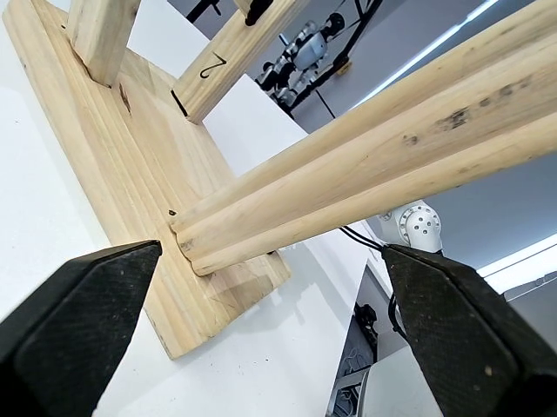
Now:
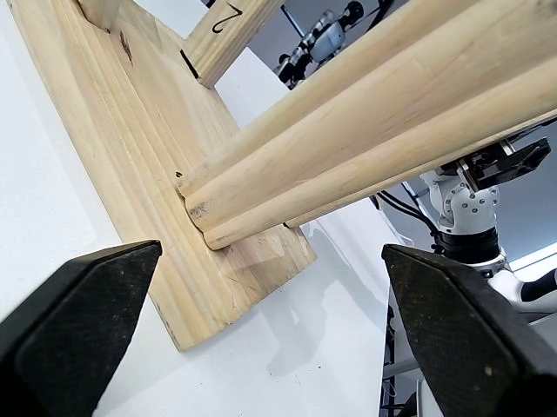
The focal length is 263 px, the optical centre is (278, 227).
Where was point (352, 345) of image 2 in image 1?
[310, 337]
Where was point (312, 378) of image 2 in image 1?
[261, 364]
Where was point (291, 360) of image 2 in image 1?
[240, 347]
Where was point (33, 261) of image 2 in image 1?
out of view
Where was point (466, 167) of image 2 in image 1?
hidden
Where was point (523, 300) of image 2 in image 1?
hidden
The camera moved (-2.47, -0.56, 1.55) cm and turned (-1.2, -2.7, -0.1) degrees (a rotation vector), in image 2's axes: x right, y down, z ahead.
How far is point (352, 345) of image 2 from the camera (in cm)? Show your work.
In image 1: (310, 337)
Lens distortion: small
Corrected for the turn = (310, 337) rotated by (1.2, 2.7, 0.1) degrees = (322, 331)
Shift in x = 322 - 352 = -30 px
Pixels from centre = 322 - 278 = 44 px
Depth = (focal length * move right - pixels from centre * move ahead) / shift = (263 * (-2.47) - 44 * 1.55) / (-30) = (-649.61 - 68.2) / (-30) = -717.81 / (-30) = 23.9 cm
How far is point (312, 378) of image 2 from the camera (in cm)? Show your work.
In image 1: (261, 364)
Lens distortion: small
Corrected for the turn = (261, 364) rotated by (1.2, 2.7, 0.1) degrees = (273, 357)
Shift in x = 273 - 312 = -39 px
Pixels from centre = 273 - 278 = -5 px
Depth = (focal length * move right - pixels from centre * move ahead) / shift = (263 * (-2.47) - (-5) * 1.55) / (-39) = (-649.61 - (-7.75)) / (-39) = -641.86 / (-39) = 16.5 cm
